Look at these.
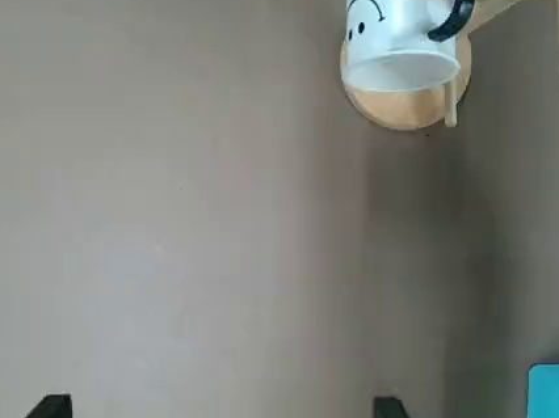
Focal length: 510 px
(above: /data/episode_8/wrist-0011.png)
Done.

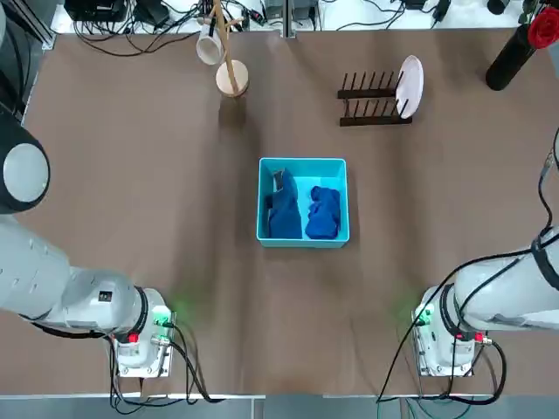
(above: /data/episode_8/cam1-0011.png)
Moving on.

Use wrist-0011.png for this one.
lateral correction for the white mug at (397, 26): right: 112 mm
